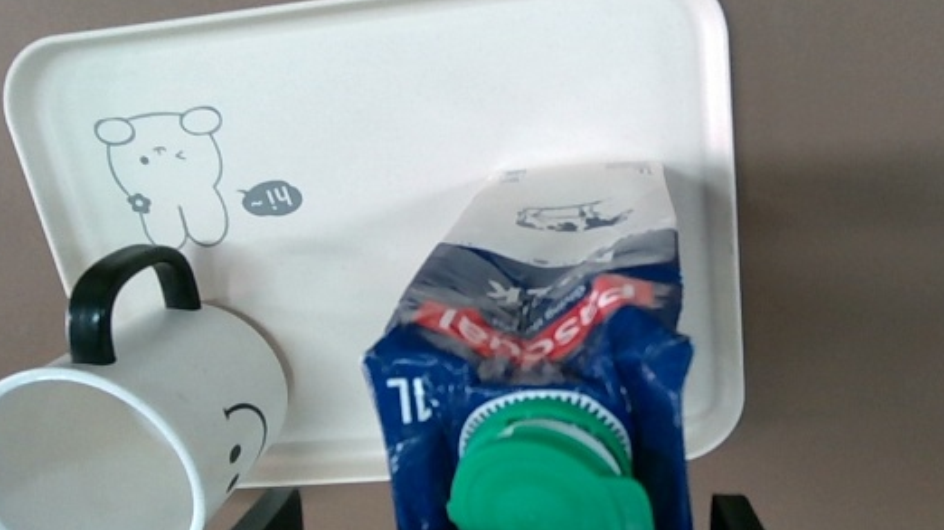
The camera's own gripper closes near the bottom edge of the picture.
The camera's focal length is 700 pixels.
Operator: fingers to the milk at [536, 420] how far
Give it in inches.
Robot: Roughly 2.3 inches.
